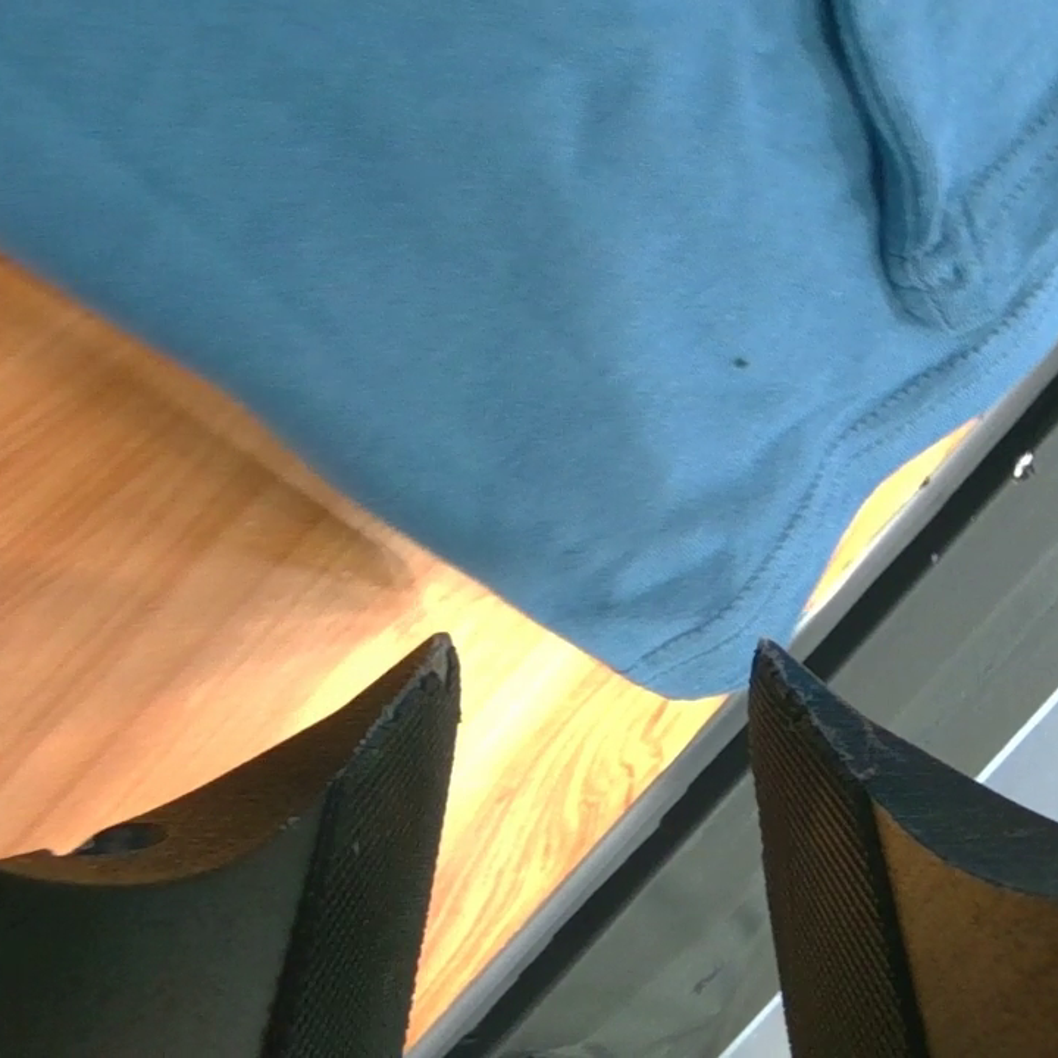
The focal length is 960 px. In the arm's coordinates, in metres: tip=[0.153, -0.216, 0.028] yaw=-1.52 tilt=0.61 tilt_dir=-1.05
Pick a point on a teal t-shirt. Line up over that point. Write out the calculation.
Teal t-shirt: at (535, 287)
Where the gripper would land: (541, 593)
Gap right in the picture ≈ 0.002 m
Gap up in the picture ≈ 0.053 m
Picture right, in the arm's axes = (cos(yaw), sin(yaw)) = (cos(-1.52), sin(-1.52)) = (0.051, -0.999)
Picture up, in the arm's axes = (-sin(yaw), cos(yaw)) = (0.999, 0.051)
Move = gap right × picture right + gap up × picture up = 0.002 × (0.051, -0.999) + 0.053 × (0.999, 0.051) = (0.053, 0.001) m
Target = tip + move = (0.153, -0.216) + (0.053, 0.001) = (0.206, -0.215) m
Distance to move = √(0.053² + 0.001²) = 0.053 m
Lined up before moving (within 0.02 m)? 0.053 ≥ 0.02, so no
